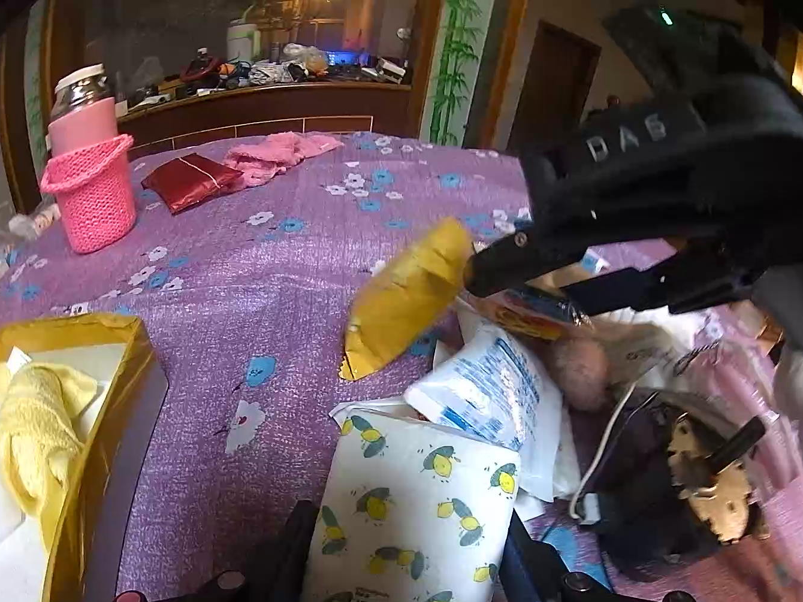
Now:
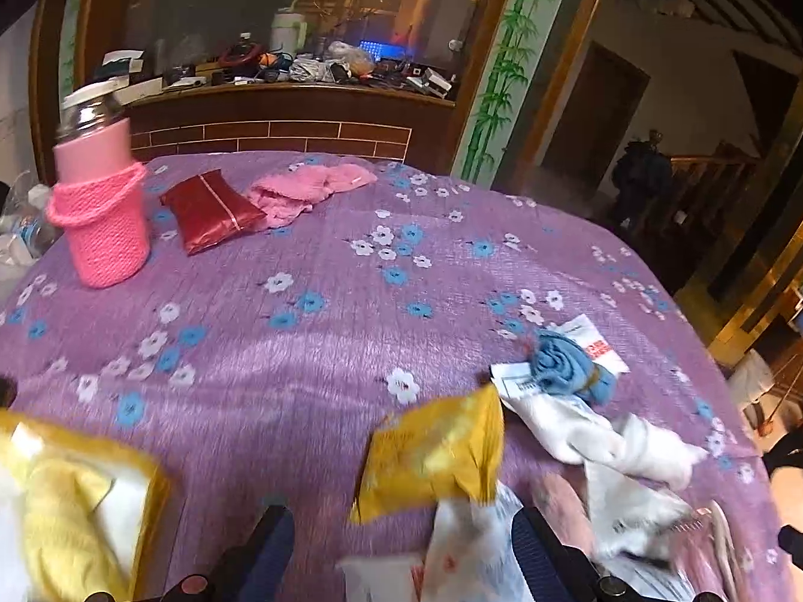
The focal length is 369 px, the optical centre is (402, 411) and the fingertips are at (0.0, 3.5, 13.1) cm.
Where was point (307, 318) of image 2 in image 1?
[289, 234]
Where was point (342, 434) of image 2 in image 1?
[329, 303]
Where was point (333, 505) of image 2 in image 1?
[323, 362]
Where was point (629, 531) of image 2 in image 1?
[641, 359]
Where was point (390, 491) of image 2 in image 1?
[378, 332]
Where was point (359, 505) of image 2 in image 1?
[349, 358]
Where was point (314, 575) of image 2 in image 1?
[308, 422]
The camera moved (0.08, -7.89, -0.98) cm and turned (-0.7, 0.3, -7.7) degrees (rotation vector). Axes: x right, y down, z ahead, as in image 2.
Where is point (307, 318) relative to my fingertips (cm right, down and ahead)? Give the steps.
Same point in image 1: (289, 234)
Lens distortion: too large to triangulate
Depth by eye ~ 25.3 cm
Right of the camera ~ -6.9 cm
Down from the camera ~ -6.7 cm
Offset = (right, down, depth) - fingertips = (-6.9, -6.7, 25.3) - (0.0, 3.5, 13.1) = (-6.9, -10.2, 12.2) cm
Between the fingers? no
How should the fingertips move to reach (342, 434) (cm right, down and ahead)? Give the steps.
Same point in image 1: (329, 303)
Lens distortion: small
With the camera's turn undone = (329, 303) rotated by (0.7, -0.3, 7.7) degrees = (342, 289)
Parallax in y = 289 - 434 = -145 px
Pixels from centre = 289 - 411 = -122 px
Depth = (focal length * move down - pixels from centre * move ahead) / parallax = (369 * (-7.89) - (-122) * (-0.98)) / (-145) = (-2911.41 - 119.56) / (-145) = -3030.97 / (-145) = 20.9 cm
Right of the camera = (x - centre x) * depth / focal length = (342 - 402) * 20.9 / 369 = -3.4 cm
Down from the camera = (y - centre y) * depth / focal length = (434 - 411) * 20.9 / 369 = 1.3 cm
Offset = (right, down, depth) - fingertips = (-3.4, 1.3, 20.9) - (0.0, 3.5, 13.1) = (-3.4, -2.2, 7.8) cm
Between the fingers? no
